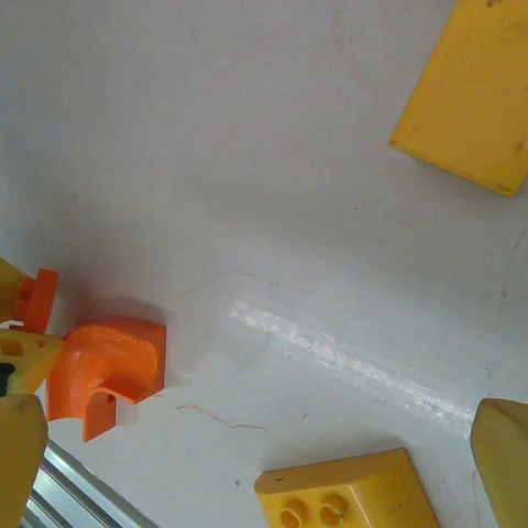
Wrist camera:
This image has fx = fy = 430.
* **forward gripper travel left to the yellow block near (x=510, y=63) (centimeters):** 3.5
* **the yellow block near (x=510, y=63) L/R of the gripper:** right
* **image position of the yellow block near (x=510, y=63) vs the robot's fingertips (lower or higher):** higher
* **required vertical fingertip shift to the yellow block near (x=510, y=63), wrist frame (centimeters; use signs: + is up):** 6.9
